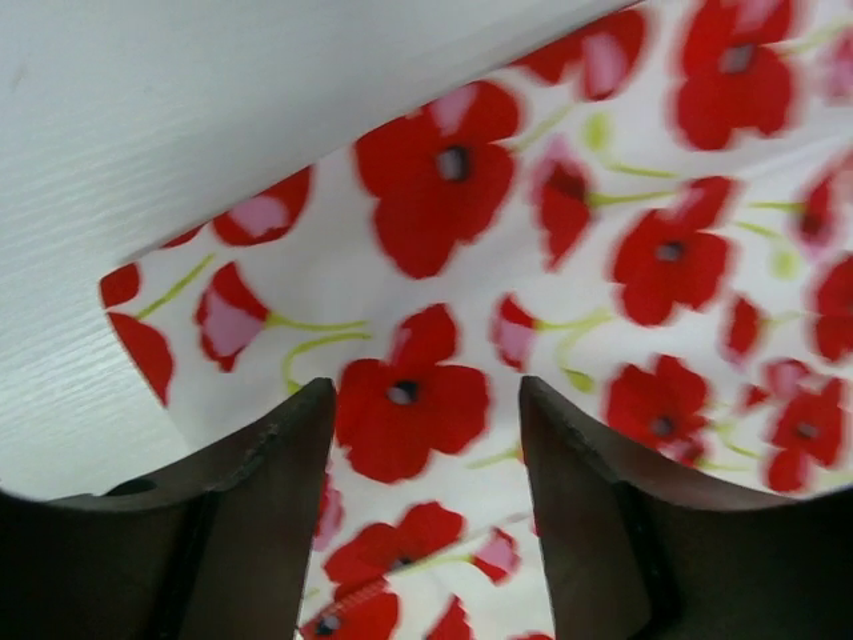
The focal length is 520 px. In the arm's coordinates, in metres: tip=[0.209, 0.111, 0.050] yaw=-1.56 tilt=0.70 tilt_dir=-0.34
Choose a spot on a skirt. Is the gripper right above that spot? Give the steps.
Skirt: at (560, 267)
Spot straight below the gripper: (397, 352)
Offset right in the picture ≈ 0.061 m
Offset up in the picture ≈ 0.027 m
Picture right, in the arm's axes = (cos(yaw), sin(yaw)) = (cos(-1.56), sin(-1.56)) = (0.011, -1.000)
Picture up, in the arm's axes = (-sin(yaw), cos(yaw)) = (1.000, 0.011)
Move = offset right * picture right + offset up * picture up = 0.061 * (0.011, -1.000) + 0.027 * (1.000, 0.011) = (0.028, -0.061) m
Goal = tip + move = (0.209, 0.111) + (0.028, -0.061) = (0.237, 0.050) m
Distance to move = sqrt(0.028^2 + (-0.061)^2) = 0.067 m
Lined up (within 0.02 m)? 0.067 >= 0.02, so no
